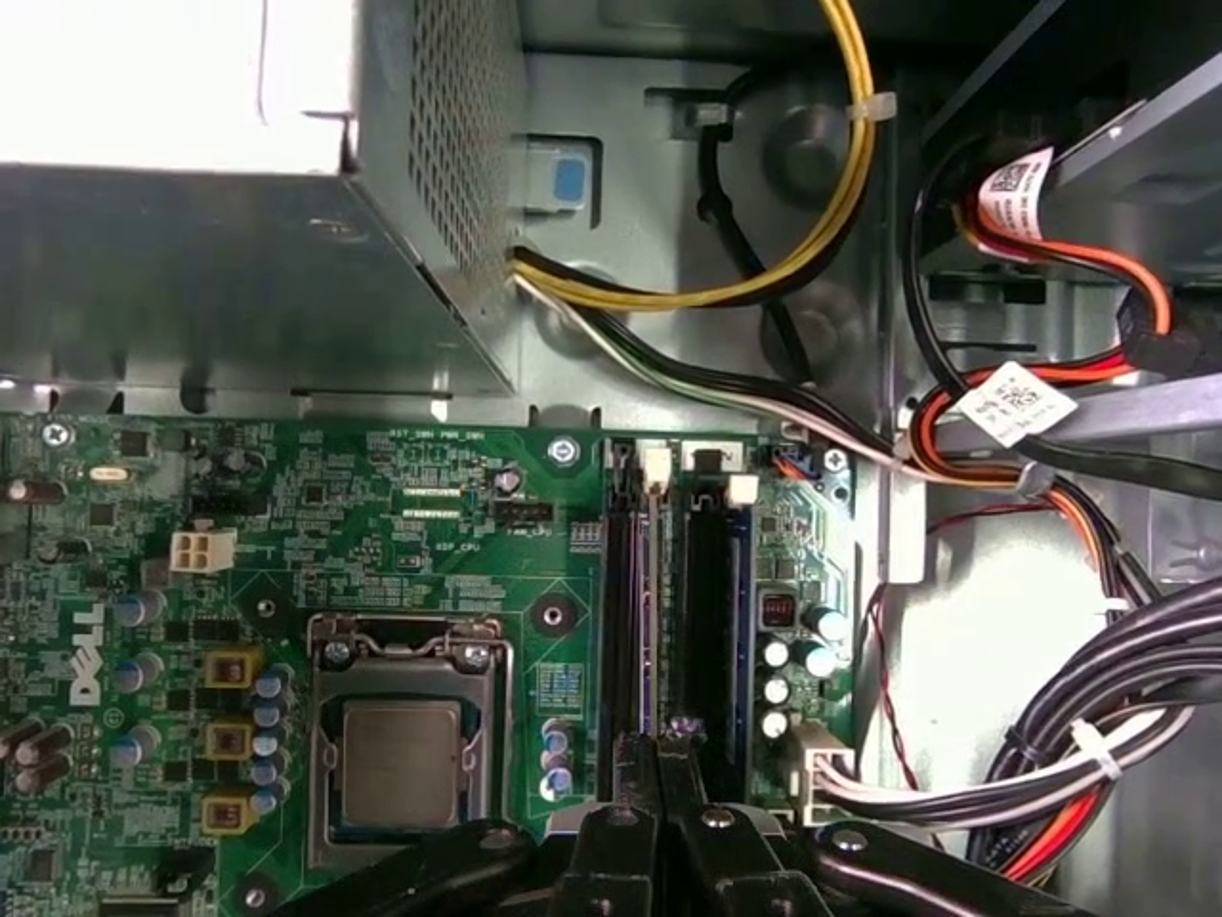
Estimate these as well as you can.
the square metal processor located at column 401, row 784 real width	3.0 centimeters
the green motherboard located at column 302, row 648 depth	19.7 centimeters
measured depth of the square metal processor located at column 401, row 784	19.2 centimeters
